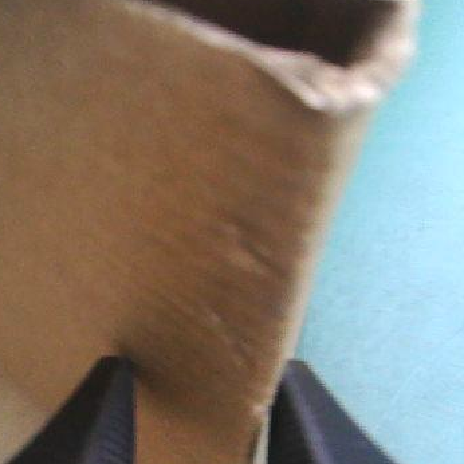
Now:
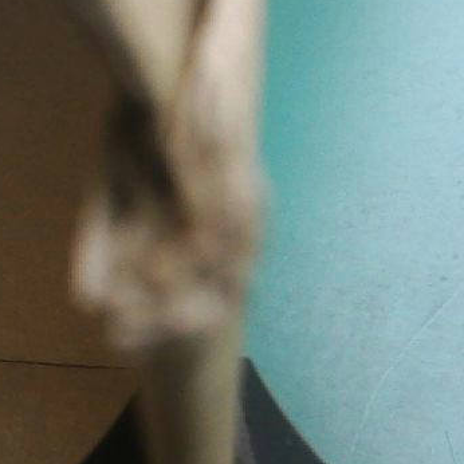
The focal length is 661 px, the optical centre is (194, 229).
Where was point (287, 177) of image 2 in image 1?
[368, 188]
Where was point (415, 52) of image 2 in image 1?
out of view
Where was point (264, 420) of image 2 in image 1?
on the gripper
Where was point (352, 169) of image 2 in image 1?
[428, 192]
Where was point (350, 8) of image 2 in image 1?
[446, 56]
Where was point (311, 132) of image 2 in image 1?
[396, 154]
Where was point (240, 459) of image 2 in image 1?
on the gripper
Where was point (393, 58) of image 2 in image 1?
out of view
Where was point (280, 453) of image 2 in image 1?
on the gripper
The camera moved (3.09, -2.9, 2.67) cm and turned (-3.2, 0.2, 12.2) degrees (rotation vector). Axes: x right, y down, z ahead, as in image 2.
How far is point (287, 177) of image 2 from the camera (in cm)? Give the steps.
Match in image 1: (368, 188)
Lens distortion: small
With the camera's turn undone = (368, 188) rotated by (3.2, -0.2, -12.2) degrees = (350, 115)
Shift in x = 350 - 287 = 63 px
Pixels from centre = 350 - 194 = 156 px
Depth = (focal length * move right - pixels from centre * move ahead) / shift = (661 * 3.09 - 156 * 2.67) / 63 = (2042.49 - 416.52) / 63 = 1625.97 / 63 = 25.8 cm
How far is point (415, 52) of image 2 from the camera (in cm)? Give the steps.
Match in image 1: out of view, so can't triangulate
Estimated depth ~ 27.8 cm
